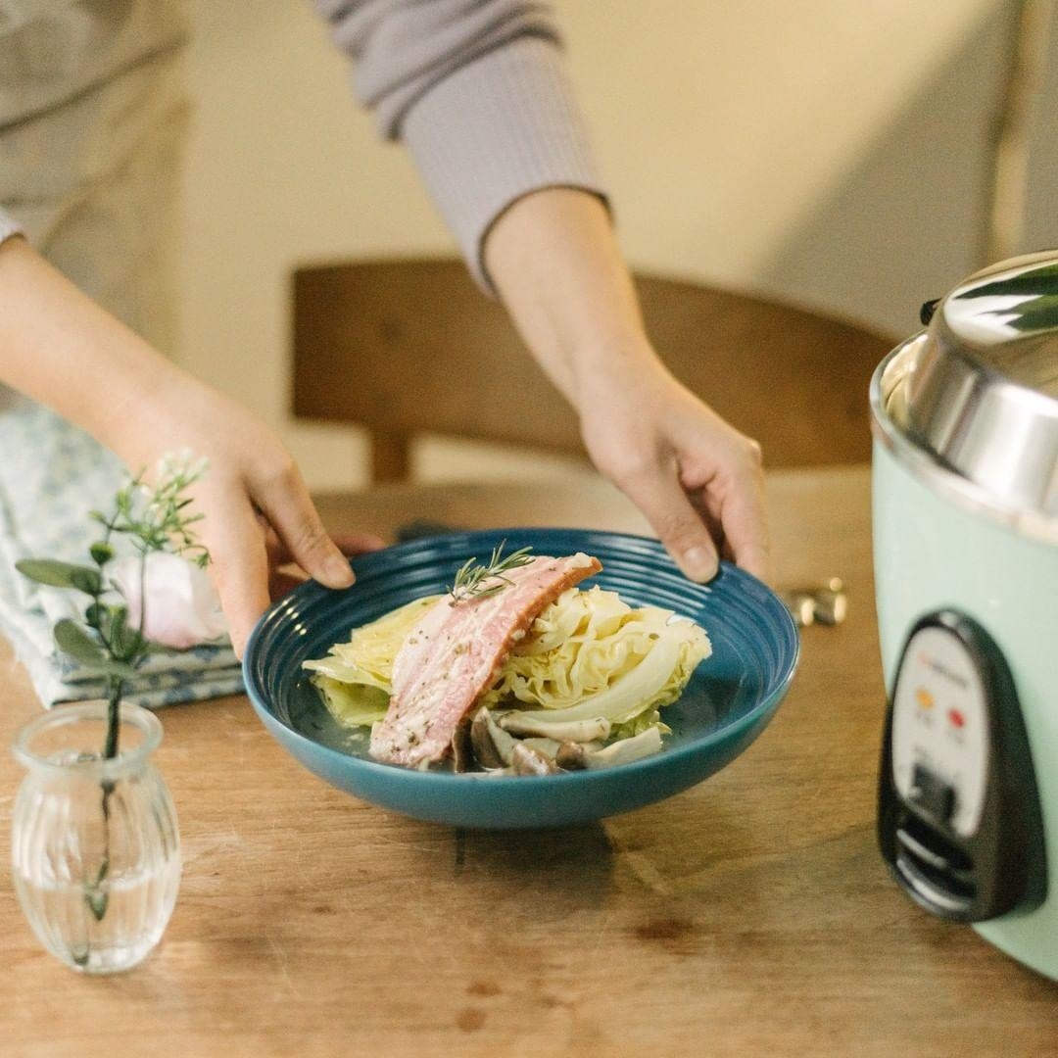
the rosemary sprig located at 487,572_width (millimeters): 17
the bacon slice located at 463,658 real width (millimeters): 37
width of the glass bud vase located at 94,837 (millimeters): 58
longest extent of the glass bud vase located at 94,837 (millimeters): 95
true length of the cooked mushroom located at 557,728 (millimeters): 42
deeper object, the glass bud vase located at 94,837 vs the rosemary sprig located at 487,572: rosemary sprig
